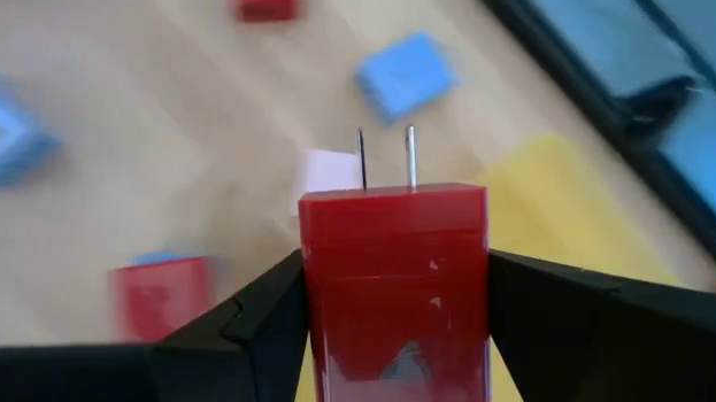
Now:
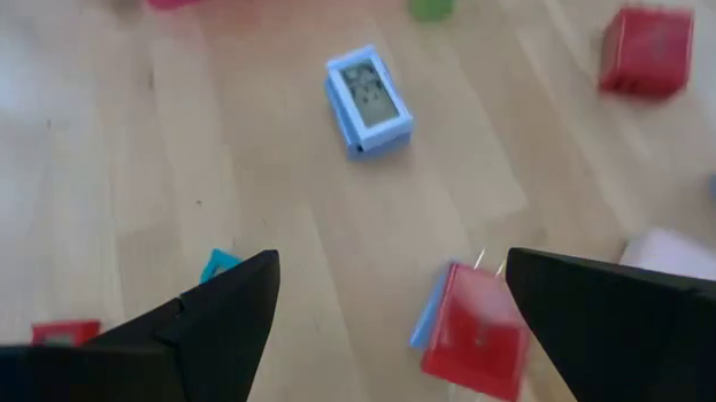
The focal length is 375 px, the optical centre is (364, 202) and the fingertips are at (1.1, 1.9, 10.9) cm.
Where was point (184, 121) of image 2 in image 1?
out of view
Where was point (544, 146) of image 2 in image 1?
[206, 97]
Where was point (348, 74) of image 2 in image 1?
out of view
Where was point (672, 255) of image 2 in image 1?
[327, 166]
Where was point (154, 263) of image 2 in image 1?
out of view
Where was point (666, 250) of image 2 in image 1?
[321, 165]
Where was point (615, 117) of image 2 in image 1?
[263, 45]
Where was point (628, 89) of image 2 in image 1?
[261, 14]
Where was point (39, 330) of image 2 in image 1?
out of view
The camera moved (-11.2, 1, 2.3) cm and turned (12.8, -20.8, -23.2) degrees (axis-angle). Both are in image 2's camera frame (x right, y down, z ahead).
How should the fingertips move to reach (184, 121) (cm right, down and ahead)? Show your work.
In image 1: out of view, so can't triangulate
Depth ~ 28.8 cm
Right of the camera = (x - centre x) * depth / focal length = (184 - 364) * 28.8 / 375 = -13.8 cm
Down from the camera = (y - centre y) * depth / focal length = (121 - 202) * 28.8 / 375 = -6.2 cm
Offset = (right, down, depth) - fingertips = (-13.8, -6.2, 28.8) - (1.1, 1.9, 10.9) = (-14.9, -8.1, 17.9) cm
Between the fingers? no
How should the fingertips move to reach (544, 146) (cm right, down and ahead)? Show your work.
In image 1: (206, 97)
Lens distortion: small
With the camera's turn undone = (206, 97) rotated by (-12.8, 20.8, 23.2) degrees = (383, 164)
Parallax in x = 383 - 544 = -161 px
Pixels from centre = 383 - 364 = 19 px
Depth = (focal length * move right - pixels from centre * move ahead) / parallax = (375 * (-11.2) - 19 * 2.3) / (-161) = (-4200 - 43.7) / (-161) = -4243.7 / (-161) = 26.4 cm
Right of the camera = (x - centre x) * depth / focal length = (544 - 364) * 26.4 / 375 = 12.7 cm
Down from the camera = (y - centre y) * depth / focal length = (146 - 202) * 26.4 / 375 = -3.9 cm
Offset = (right, down, depth) - fingertips = (12.7, -3.9, 26.4) - (1.1, 1.9, 10.9) = (11.6, -5.8, 15.5) cm
Between the fingers? no
